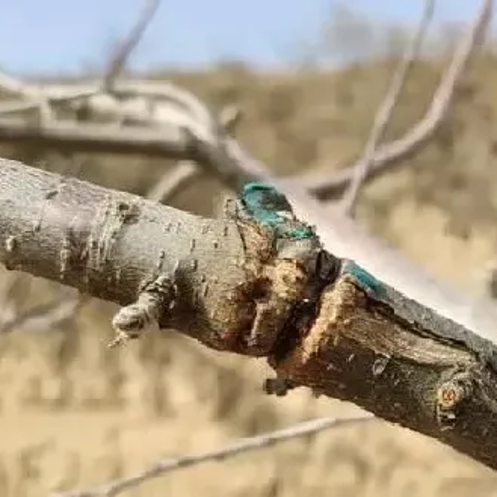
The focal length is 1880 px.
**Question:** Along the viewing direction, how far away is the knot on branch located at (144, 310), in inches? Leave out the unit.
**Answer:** 13.4

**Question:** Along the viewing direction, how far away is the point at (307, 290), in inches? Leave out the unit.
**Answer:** 13.9

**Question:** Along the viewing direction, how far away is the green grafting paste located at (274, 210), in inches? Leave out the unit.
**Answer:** 14.0

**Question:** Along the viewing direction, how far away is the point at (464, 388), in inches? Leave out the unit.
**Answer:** 14.4

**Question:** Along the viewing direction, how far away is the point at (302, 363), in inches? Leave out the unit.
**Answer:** 14.0

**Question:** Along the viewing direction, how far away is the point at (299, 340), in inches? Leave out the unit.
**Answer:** 14.0

